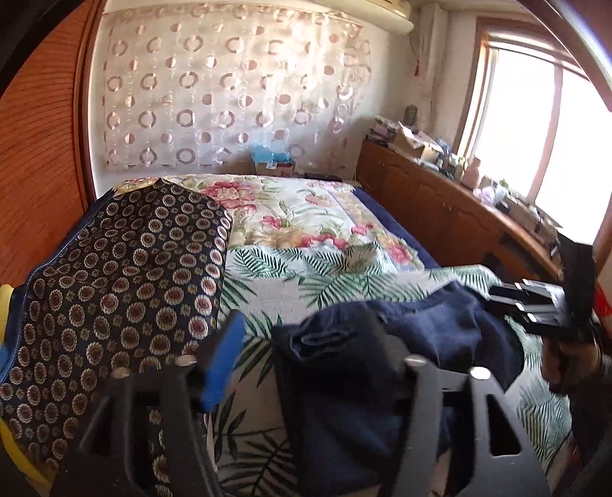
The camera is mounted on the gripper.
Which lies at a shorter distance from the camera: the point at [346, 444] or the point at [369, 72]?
point at [346, 444]
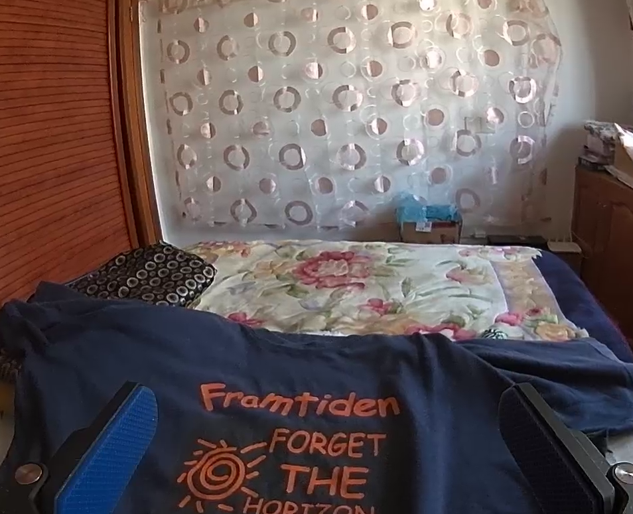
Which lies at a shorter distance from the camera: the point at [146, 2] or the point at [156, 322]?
point at [156, 322]
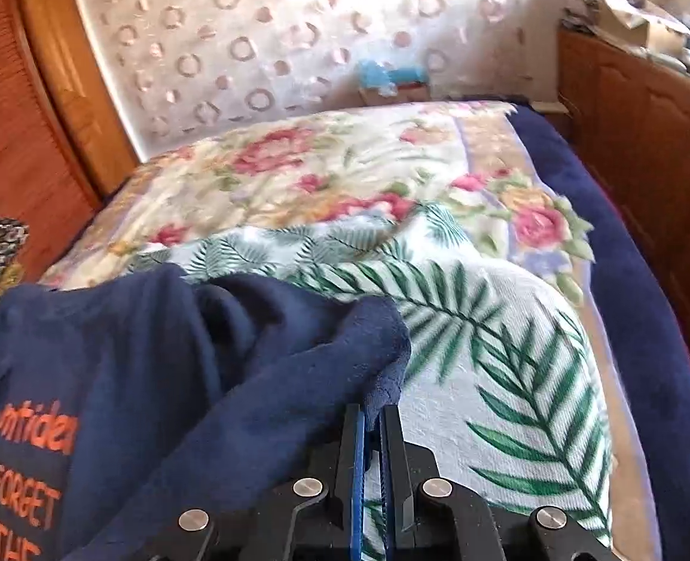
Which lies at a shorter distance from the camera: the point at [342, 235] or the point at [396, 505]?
point at [396, 505]
